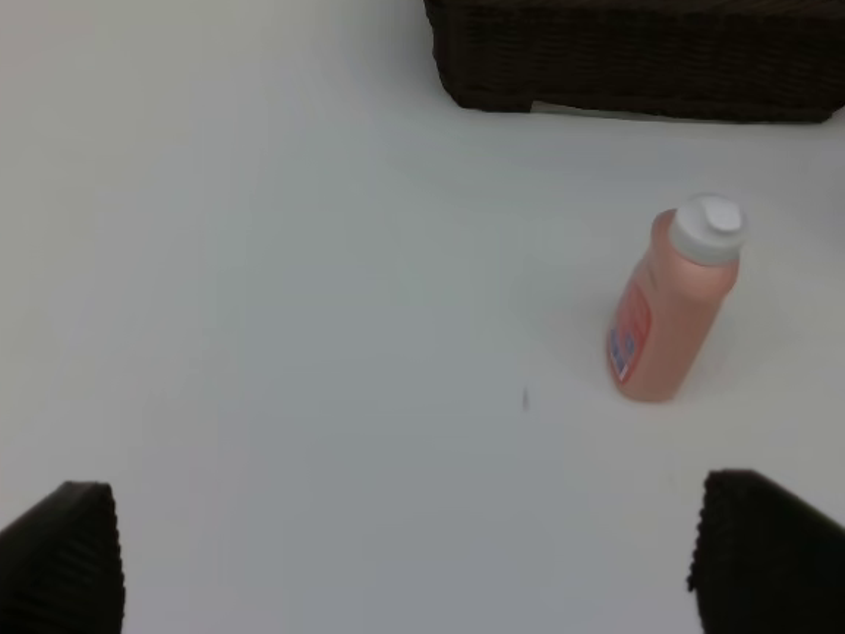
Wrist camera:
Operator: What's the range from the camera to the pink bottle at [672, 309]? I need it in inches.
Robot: 13.9
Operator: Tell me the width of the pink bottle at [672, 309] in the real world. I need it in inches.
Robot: 1.5
